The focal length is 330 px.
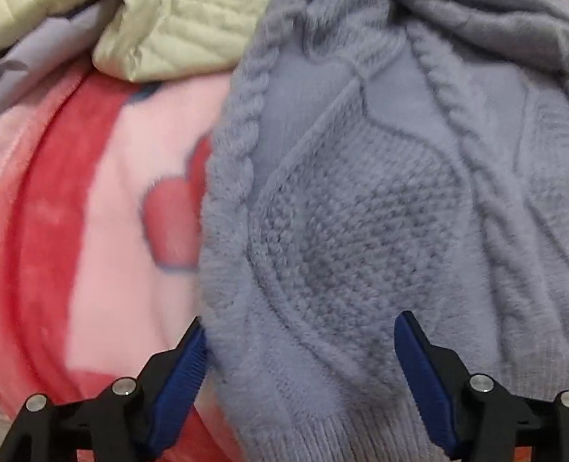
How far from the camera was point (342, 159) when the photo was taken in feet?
0.512

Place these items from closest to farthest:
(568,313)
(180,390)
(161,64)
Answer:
(180,390) → (568,313) → (161,64)

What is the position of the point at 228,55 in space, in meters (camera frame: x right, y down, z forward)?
(-0.043, -0.128, 0.216)

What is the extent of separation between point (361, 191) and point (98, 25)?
270 millimetres

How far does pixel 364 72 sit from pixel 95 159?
0.181 metres

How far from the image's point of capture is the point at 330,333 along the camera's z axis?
5.16 inches

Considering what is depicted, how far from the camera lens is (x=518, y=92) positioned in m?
0.174

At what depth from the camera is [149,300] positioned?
0.148m

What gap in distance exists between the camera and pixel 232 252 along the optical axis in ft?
0.450

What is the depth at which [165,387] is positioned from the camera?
0.078 metres

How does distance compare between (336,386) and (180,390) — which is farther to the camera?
(336,386)

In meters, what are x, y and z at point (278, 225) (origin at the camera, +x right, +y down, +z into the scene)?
(-0.003, -0.002, 0.147)

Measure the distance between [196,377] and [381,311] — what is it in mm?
78

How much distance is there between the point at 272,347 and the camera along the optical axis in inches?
5.03

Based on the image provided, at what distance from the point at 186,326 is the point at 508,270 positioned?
15.1 cm

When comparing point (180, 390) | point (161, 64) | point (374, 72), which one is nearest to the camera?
point (180, 390)

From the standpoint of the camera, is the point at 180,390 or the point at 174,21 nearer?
the point at 180,390

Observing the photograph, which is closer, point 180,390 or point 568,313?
point 180,390

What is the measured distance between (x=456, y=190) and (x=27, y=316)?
0.787 feet

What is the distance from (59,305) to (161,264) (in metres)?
0.068

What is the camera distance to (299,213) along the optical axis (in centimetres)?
15.0

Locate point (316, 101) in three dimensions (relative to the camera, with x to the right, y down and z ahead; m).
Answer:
(0.016, -0.069, 0.166)

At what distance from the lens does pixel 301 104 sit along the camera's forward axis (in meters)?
0.167
